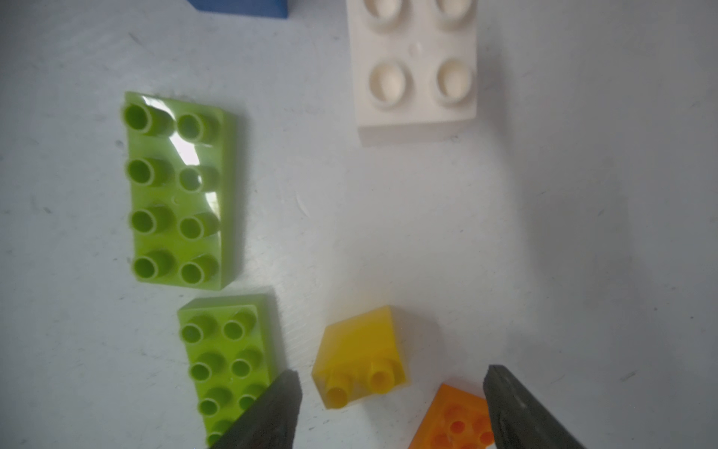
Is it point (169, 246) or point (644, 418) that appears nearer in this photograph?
point (169, 246)

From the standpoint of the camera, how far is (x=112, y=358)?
111 mm

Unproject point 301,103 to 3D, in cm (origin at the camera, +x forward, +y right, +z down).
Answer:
(9.5, -2.4, -4.5)

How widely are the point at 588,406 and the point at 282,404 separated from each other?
0.160 meters

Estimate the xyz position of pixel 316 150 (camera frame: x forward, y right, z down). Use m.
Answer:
(0.099, -0.019, -0.029)

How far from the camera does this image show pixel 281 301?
0.368 ft

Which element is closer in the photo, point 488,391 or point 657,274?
point 488,391

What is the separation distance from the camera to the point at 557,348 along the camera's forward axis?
4.98 inches

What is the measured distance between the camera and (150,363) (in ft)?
0.372

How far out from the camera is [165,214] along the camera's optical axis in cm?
9.1

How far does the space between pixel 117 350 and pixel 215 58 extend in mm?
123

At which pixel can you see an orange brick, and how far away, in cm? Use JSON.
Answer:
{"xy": [454, 420], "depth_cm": 11.7}

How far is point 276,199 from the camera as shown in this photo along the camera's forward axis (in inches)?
4.03

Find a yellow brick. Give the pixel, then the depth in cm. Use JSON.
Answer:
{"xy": [361, 361], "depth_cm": 8.9}

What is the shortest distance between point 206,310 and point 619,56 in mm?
192

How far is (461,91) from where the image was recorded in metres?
0.064

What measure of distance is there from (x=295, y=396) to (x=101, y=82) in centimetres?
12.8

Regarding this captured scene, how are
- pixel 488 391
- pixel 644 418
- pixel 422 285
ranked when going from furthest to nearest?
pixel 644 418, pixel 422 285, pixel 488 391

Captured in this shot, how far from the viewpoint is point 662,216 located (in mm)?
116
